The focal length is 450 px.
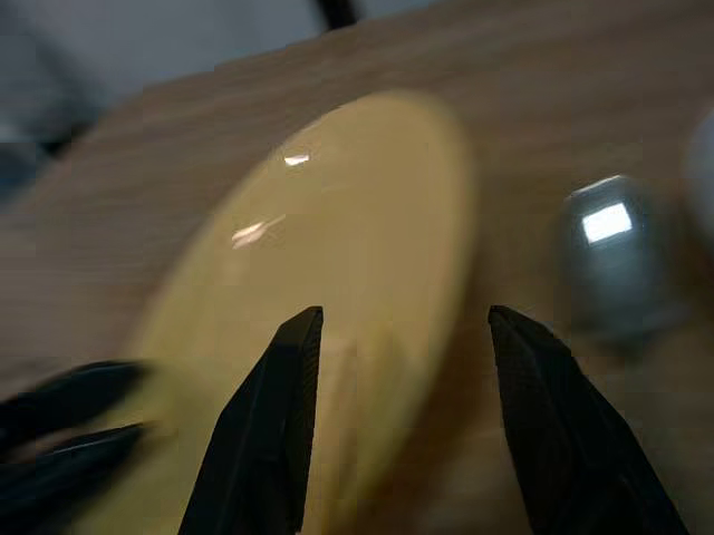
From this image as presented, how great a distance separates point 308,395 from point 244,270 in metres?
0.151

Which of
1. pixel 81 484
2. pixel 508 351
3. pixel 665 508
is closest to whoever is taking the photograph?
pixel 665 508

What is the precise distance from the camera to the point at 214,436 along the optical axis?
6.9 centimetres

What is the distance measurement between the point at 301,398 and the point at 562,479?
4.4 cm

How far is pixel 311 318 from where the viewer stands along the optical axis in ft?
0.321

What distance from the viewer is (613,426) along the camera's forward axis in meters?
0.069

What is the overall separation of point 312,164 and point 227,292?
0.253 feet

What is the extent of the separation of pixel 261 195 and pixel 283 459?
186 mm

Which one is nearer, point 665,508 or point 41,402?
point 665,508

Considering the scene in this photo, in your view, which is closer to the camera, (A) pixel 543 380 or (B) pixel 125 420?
(A) pixel 543 380

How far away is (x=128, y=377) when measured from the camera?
0.656 feet

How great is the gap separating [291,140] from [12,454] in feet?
0.592

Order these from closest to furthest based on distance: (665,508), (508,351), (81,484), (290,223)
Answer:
(665,508)
(508,351)
(81,484)
(290,223)

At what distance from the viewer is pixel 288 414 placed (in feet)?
0.237

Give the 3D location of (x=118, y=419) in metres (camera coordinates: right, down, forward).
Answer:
(-0.101, 0.067, 0.188)

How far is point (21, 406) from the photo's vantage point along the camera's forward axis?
0.187m

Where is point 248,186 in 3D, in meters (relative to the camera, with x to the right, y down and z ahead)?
(-0.059, -0.039, 0.240)

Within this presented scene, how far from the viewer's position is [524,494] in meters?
0.079

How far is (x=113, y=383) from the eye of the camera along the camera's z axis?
198mm

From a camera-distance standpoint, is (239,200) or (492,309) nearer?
(492,309)

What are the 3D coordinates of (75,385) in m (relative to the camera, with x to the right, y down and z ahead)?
(-0.123, 0.055, 0.195)

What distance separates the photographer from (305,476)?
0.081m
